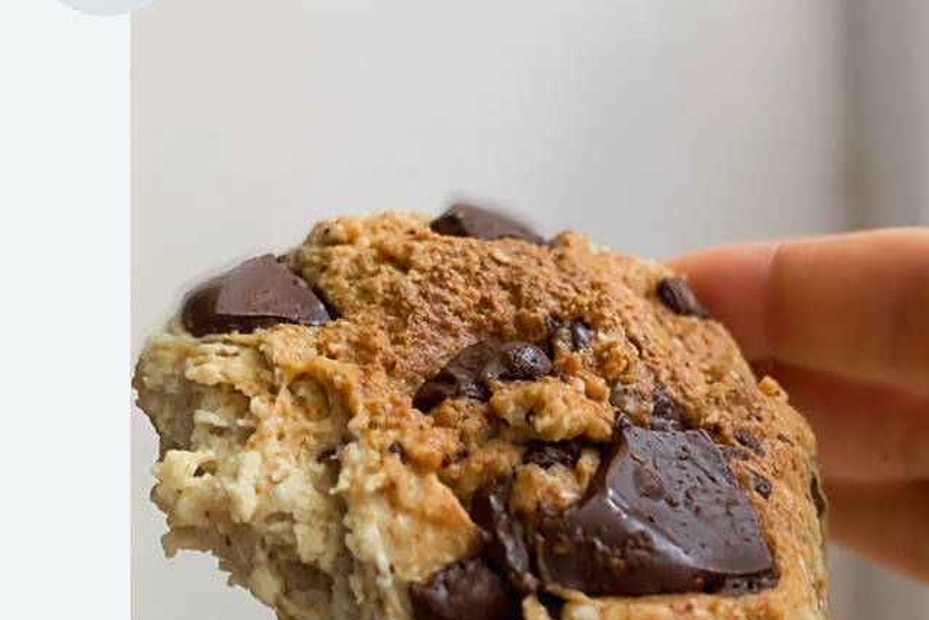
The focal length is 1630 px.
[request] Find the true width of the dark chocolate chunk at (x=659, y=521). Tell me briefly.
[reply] Around 19 mm, I'd say.
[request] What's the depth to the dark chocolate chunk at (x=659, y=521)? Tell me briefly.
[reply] Estimated at 143 mm.
